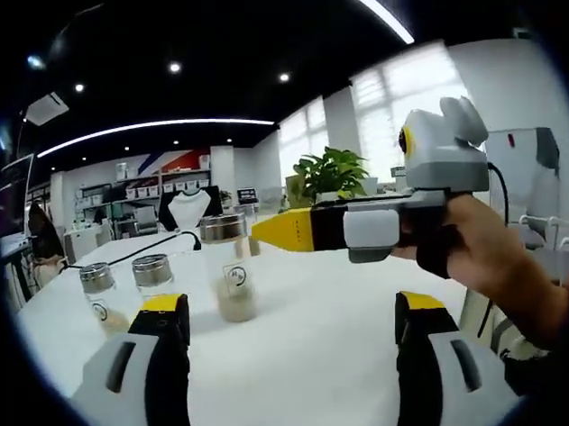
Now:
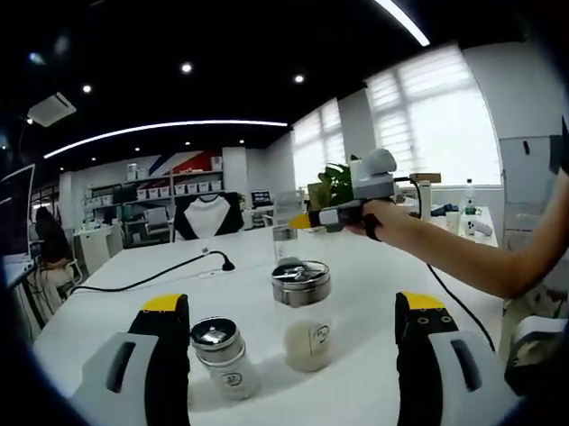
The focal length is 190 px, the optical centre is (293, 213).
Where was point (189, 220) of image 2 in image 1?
[172, 213]
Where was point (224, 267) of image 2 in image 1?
[195, 248]
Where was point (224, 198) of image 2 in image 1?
[206, 191]
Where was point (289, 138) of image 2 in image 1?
[276, 136]
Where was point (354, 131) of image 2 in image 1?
[339, 128]
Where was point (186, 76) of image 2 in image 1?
[174, 75]
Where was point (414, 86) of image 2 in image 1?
[398, 83]
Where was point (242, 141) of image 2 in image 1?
[229, 140]
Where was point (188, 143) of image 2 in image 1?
[176, 142]
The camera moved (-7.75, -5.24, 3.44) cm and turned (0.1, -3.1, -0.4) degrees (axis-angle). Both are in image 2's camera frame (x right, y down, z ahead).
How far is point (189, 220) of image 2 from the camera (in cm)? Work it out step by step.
Same point in image 1: (172, 213)
Lens distortion: too large to triangulate
Depth ≈ 110.9 cm
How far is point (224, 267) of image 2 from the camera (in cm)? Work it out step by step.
Same point in image 1: (195, 248)
Lens distortion: too large to triangulate
Depth ≈ 49.5 cm
